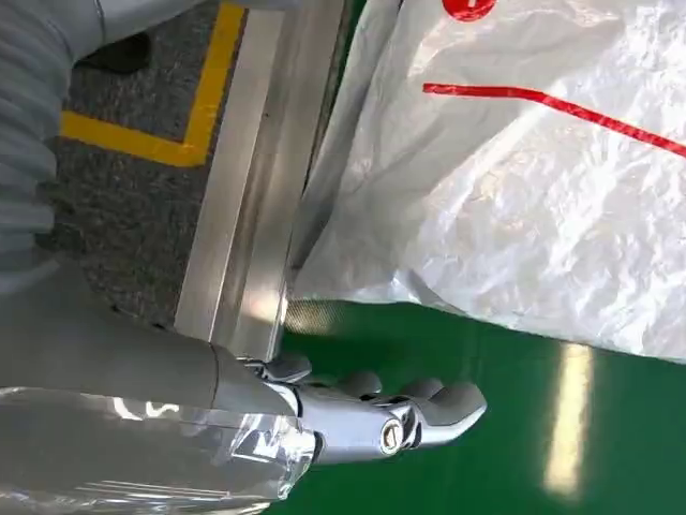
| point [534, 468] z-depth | 236 mm |
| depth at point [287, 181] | 232 mm |
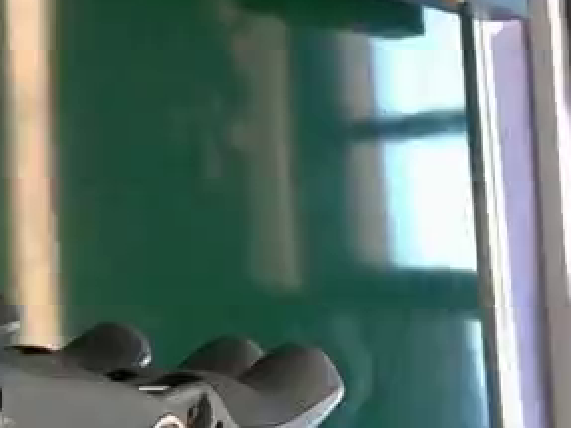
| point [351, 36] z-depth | 692 mm |
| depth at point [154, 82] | 501 mm |
